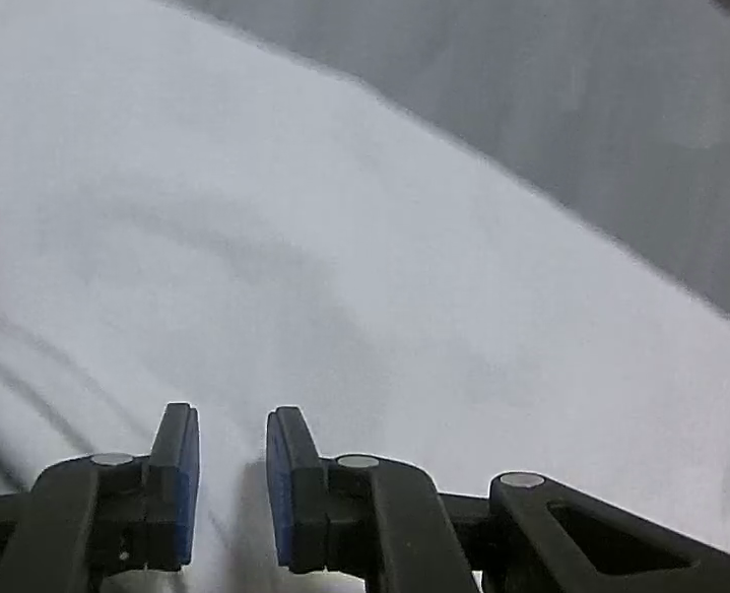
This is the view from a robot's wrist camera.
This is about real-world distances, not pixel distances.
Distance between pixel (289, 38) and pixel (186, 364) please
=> Roughly 16.4 cm in a straight line.
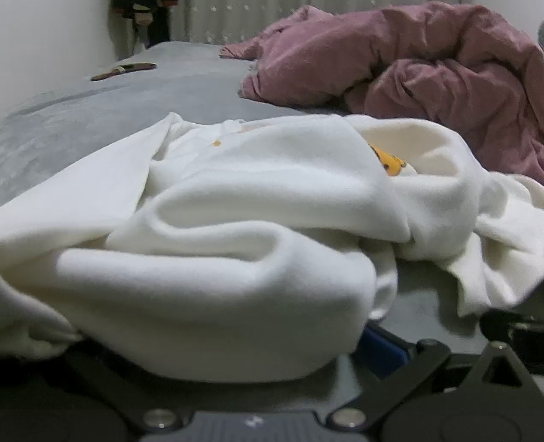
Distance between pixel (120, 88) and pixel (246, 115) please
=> Roughly 31.6 cm in a straight line.
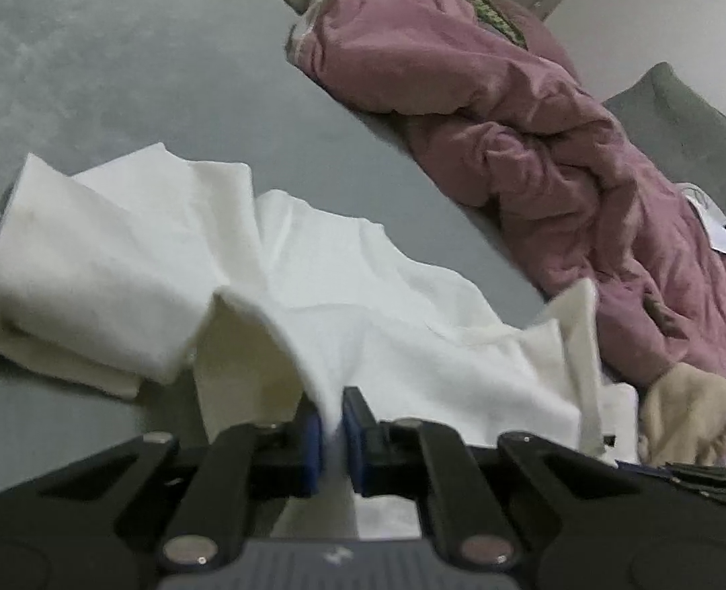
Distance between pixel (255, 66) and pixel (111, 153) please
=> Roughly 26.9 cm in a straight line.
